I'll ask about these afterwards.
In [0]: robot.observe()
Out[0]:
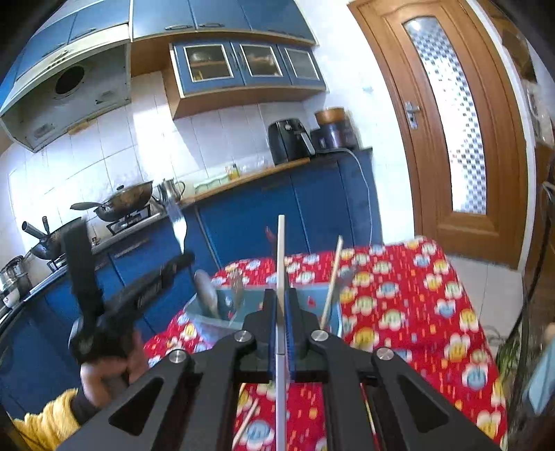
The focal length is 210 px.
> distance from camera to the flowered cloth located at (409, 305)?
267 millimeters.
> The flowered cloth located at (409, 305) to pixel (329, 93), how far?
1654 millimeters.
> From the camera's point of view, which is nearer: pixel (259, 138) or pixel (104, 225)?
Pixel (104, 225).
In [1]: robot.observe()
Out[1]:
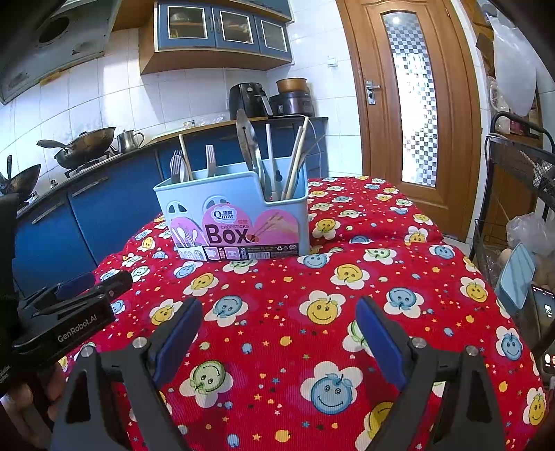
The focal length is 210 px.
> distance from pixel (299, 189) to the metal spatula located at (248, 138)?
89 millimeters.
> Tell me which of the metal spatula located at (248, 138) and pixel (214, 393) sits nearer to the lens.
Pixel (214, 393).
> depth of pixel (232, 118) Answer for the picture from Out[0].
1256 millimeters.
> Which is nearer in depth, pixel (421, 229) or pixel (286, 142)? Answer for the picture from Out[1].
Pixel (421, 229).
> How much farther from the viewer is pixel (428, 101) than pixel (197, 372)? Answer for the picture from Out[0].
757 millimeters.
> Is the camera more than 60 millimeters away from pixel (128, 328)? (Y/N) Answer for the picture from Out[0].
Y.
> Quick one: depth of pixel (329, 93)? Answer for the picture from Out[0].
1336 millimeters.
